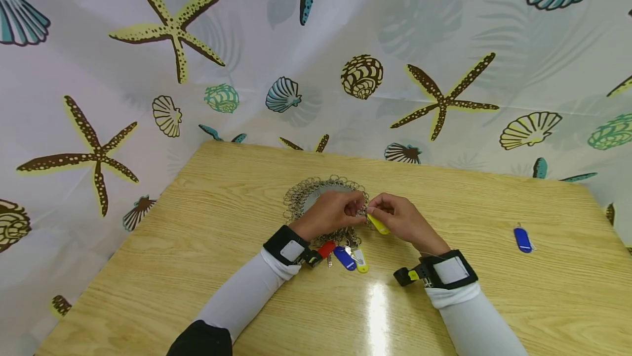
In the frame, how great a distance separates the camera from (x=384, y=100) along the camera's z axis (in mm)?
527

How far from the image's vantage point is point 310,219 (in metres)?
0.419

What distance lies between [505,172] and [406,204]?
14.46 inches

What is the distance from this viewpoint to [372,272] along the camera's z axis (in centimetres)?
46.3

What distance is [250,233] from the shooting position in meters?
0.526

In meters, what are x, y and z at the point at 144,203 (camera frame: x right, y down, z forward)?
(-0.378, 0.065, 0.551)

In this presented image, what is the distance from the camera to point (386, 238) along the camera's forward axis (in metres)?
0.506

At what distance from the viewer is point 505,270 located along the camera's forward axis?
1.514 ft

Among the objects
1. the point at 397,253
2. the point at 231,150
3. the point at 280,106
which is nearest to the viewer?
the point at 397,253

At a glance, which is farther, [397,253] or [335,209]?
[397,253]

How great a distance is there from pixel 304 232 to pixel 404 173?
34.8cm

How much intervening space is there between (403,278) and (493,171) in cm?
41.3

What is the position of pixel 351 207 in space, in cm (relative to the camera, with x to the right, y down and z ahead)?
(7.4, 6.7, 49.4)

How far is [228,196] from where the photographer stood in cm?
59.7

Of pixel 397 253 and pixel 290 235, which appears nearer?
pixel 290 235

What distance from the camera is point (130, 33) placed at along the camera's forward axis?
0.389m

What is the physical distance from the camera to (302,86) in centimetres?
54.4

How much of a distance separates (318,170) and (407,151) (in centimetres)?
23.2

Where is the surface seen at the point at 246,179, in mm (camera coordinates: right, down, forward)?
(-172, 4, 629)

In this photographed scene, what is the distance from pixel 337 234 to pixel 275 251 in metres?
0.163

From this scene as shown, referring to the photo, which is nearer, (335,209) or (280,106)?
(335,209)

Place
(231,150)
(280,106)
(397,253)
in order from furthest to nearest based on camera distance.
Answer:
(231,150) → (280,106) → (397,253)

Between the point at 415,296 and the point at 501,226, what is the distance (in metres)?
0.262
